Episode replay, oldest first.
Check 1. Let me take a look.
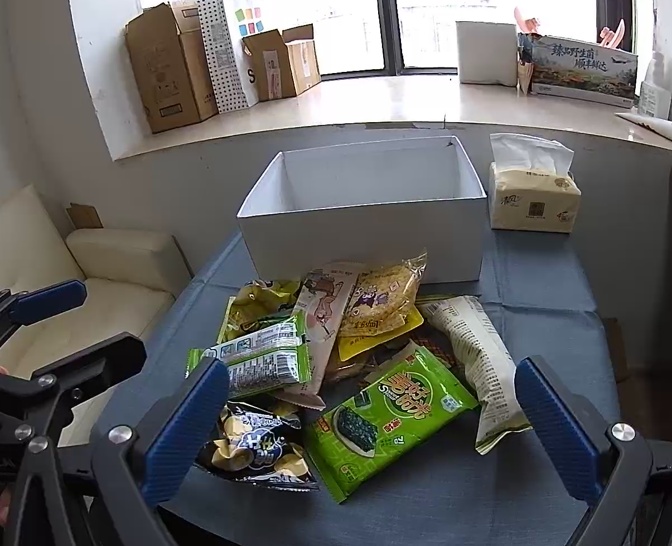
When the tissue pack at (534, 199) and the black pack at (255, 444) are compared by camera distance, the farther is the tissue pack.
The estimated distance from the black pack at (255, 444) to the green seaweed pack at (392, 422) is 11.6 centimetres.
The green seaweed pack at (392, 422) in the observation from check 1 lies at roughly 27.2 centimetres from the camera.
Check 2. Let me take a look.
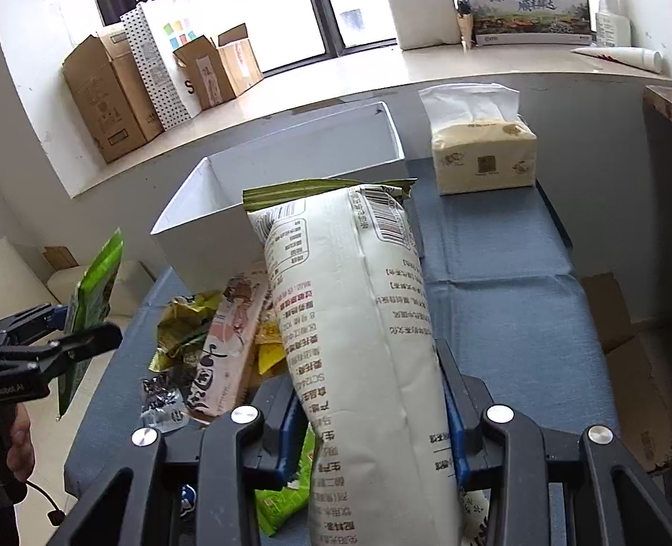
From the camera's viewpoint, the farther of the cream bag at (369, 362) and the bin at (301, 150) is the bin.
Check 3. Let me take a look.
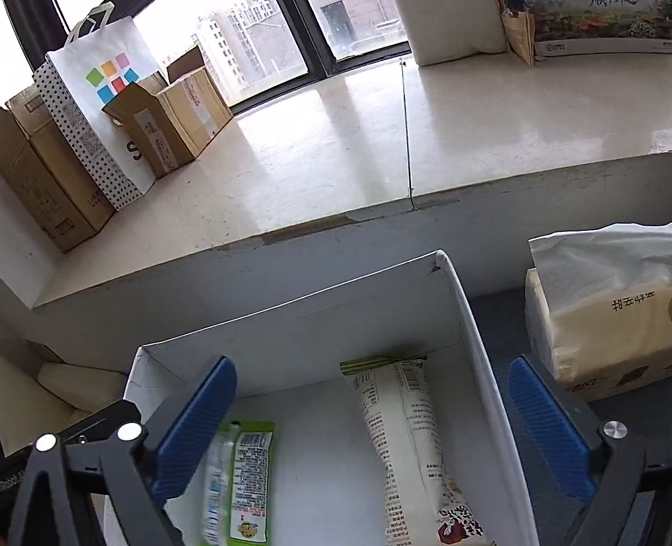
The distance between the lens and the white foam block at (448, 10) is 40.2 centimetres.
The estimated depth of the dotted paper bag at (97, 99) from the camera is 52.1 centimetres.
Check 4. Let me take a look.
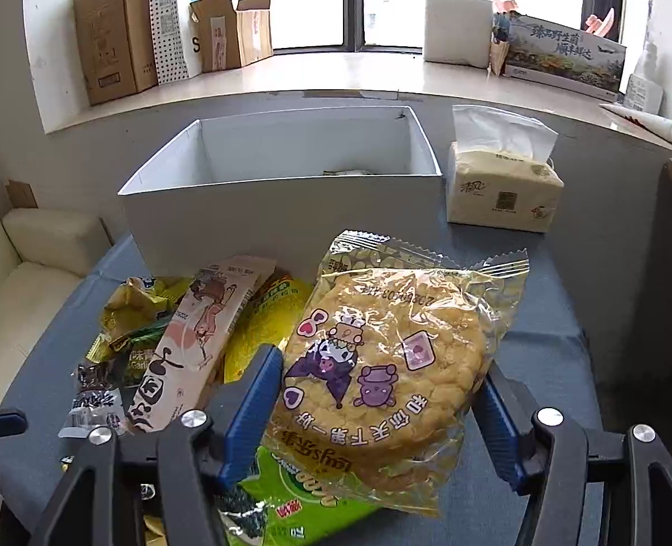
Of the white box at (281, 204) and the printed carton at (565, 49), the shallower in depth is the white box.
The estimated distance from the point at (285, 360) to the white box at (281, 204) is 17.1 centimetres.
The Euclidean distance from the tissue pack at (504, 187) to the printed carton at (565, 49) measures 52.0 centimetres.
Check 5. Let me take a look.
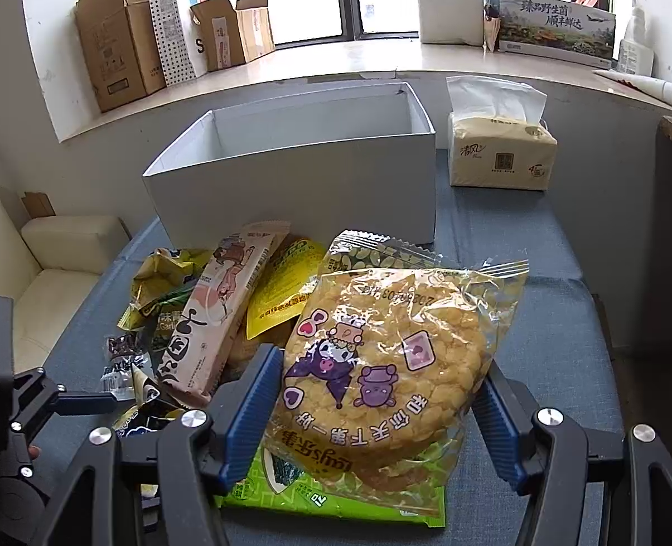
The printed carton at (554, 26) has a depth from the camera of 50.4 centimetres.
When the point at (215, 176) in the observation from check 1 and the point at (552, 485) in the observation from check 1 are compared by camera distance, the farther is the point at (215, 176) in the observation from check 1.
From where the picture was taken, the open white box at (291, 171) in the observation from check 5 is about 29.3 centimetres away.
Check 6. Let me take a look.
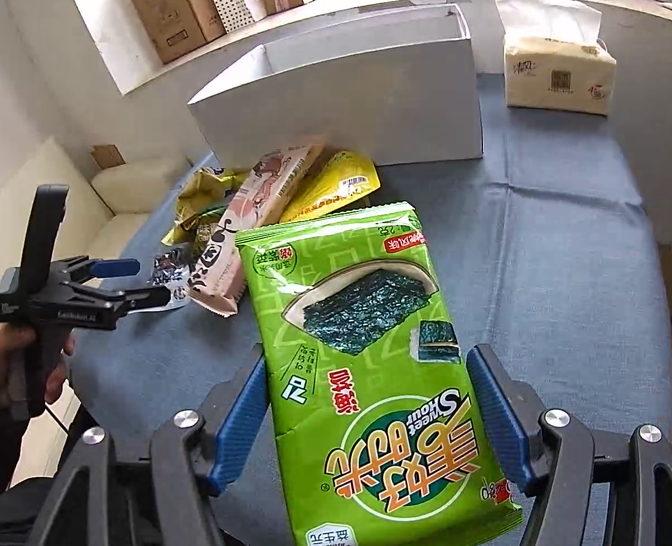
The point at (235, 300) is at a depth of 25.7 centimetres.
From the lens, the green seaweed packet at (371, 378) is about 10.3 centimetres away.
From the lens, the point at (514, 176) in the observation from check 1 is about 43.9 centimetres away.
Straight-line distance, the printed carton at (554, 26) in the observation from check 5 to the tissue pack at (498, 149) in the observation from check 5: 51.7 centimetres.
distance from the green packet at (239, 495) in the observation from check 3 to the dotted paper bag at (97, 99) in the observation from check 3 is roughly 74.4 centimetres
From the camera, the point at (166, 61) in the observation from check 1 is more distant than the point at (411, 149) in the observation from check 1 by 25.2 centimetres.
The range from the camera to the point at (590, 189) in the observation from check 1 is 49.4 centimetres.
